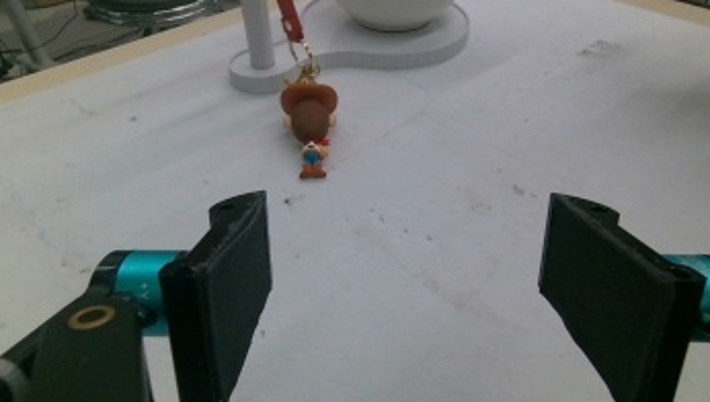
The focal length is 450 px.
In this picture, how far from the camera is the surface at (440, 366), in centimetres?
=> roughly 19.9 cm
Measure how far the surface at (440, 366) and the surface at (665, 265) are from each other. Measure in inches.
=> roughly 5.7 in
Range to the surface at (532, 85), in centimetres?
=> roughly 37.6 cm
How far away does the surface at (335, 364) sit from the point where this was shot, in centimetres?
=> roughly 20.0 cm
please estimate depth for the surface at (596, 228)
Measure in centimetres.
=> roughly 8.4 cm
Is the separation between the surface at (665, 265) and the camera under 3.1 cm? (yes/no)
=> no
